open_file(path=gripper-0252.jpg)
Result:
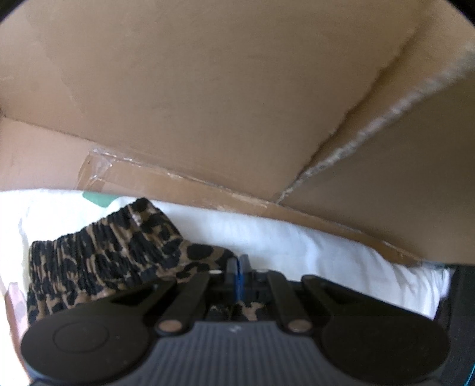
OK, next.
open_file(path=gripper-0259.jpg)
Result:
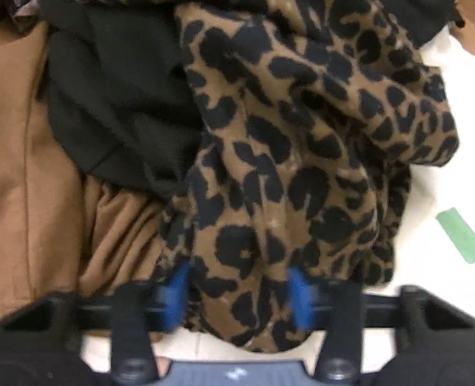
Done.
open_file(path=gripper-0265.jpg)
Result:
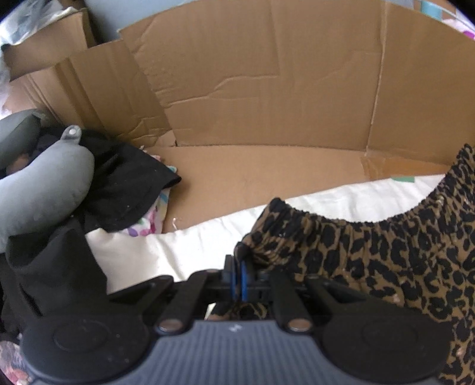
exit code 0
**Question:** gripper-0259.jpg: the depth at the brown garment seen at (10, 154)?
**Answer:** approx. 17.8 cm

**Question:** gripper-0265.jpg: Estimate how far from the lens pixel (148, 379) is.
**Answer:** approx. 3.4 cm

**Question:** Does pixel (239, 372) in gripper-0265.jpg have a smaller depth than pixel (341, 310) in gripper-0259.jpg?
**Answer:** yes

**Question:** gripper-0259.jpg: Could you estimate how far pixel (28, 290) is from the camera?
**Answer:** approx. 16.9 cm

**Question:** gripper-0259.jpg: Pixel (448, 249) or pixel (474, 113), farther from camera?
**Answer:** pixel (474, 113)

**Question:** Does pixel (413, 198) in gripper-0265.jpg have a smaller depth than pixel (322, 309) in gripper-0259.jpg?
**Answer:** no

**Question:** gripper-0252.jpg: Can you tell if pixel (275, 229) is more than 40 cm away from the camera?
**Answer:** no

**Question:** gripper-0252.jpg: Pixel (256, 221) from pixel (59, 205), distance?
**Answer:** approx. 20.0 cm

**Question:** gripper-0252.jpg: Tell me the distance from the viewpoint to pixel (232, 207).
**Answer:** approx. 19.2 cm

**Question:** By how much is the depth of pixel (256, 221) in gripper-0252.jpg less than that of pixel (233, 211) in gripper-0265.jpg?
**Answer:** 9.1 cm

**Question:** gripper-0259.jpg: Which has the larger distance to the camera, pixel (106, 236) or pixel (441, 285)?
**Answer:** pixel (441, 285)

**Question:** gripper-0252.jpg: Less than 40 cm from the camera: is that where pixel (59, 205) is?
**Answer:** yes

